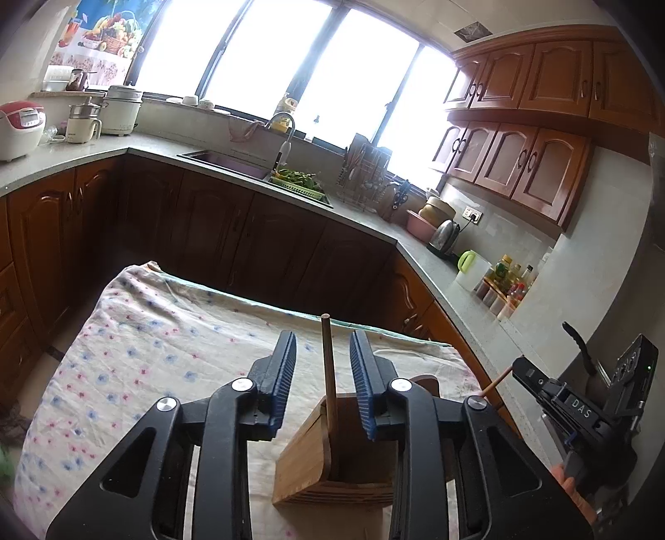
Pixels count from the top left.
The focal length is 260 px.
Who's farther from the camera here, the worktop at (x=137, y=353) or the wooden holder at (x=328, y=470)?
the worktop
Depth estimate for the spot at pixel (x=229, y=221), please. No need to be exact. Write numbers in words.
forty-four inches
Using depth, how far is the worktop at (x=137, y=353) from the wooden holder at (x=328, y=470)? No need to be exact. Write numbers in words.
eleven inches
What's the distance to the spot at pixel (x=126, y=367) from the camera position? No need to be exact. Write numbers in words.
nine inches
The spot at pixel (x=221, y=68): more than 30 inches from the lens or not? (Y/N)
Y
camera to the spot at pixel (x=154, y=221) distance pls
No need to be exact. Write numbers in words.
forty-two inches
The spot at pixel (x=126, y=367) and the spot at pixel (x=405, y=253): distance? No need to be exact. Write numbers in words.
forty-four inches
